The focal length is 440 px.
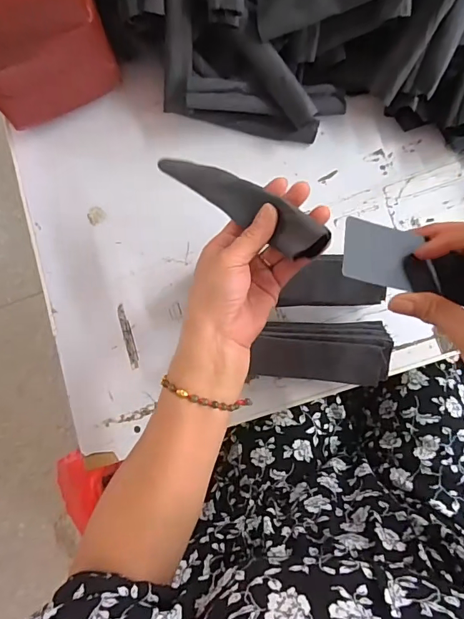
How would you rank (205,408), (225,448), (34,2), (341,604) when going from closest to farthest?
(341,604) < (205,408) < (34,2) < (225,448)

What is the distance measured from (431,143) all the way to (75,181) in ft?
1.463

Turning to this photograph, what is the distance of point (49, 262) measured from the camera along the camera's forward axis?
56.4 centimetres

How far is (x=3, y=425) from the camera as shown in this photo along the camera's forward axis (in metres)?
1.399

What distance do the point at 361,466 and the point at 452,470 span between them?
112mm

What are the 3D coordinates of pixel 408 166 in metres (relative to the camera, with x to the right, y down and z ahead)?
(0.209, -0.169, 0.518)

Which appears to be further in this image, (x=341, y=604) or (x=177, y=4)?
(x=177, y=4)

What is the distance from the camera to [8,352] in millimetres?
1446

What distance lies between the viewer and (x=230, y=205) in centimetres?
37.2

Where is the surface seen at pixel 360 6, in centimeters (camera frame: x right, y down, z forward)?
(13.5, -31.7, 46.5)

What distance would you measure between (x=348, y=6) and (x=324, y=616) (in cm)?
53.5

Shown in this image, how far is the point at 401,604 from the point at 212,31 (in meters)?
0.572

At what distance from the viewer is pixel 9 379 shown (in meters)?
1.435

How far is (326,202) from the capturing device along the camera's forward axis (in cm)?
53.1

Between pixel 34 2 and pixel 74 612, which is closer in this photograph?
pixel 74 612

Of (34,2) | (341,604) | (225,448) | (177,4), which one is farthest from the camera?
(225,448)

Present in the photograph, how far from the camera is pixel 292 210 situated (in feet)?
1.139

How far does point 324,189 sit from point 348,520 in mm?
369

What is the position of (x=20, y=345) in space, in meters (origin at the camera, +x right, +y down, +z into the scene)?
(-0.695, 0.118, 1.451)

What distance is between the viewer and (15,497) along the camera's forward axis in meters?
1.334

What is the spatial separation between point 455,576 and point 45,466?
130.9 centimetres

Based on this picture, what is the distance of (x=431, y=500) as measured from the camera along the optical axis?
493 mm

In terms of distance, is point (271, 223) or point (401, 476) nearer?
point (271, 223)
